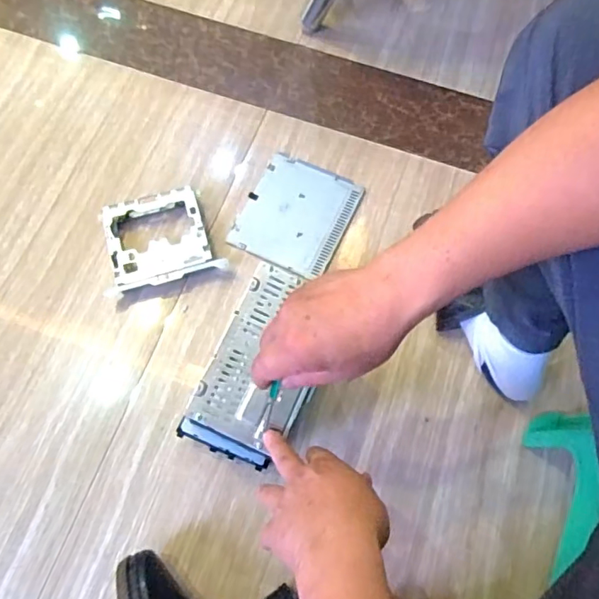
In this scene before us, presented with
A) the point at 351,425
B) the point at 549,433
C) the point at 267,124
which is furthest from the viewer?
the point at 267,124

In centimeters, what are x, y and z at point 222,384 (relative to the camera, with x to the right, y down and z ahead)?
(-7.7, 8.5, 51.8)

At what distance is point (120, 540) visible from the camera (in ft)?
2.125

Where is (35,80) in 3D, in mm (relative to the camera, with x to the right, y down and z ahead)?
(-448, -373, 883)

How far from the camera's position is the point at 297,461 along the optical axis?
0.448 metres

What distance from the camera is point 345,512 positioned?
34.9 cm

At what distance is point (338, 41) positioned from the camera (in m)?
0.926

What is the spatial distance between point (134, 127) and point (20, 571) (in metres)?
0.663

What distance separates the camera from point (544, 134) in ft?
1.050

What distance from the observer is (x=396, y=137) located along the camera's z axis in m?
0.867

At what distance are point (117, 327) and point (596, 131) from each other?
63.4 cm

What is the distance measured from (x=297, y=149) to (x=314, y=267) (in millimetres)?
215

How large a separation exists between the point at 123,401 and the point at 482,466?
0.490 meters

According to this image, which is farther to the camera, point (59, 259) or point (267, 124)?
point (267, 124)

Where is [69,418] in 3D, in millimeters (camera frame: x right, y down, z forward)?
(-310, 161, 701)

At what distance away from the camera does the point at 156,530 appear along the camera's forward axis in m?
0.657

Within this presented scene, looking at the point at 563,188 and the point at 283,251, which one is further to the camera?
the point at 283,251

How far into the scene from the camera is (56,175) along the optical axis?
2.705ft

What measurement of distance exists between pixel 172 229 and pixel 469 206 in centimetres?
55.5

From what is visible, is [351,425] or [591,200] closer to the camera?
[591,200]

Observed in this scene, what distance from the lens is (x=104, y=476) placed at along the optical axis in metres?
0.676

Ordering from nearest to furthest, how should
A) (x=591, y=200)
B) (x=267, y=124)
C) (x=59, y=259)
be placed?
(x=591, y=200), (x=59, y=259), (x=267, y=124)

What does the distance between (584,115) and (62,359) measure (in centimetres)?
67.9
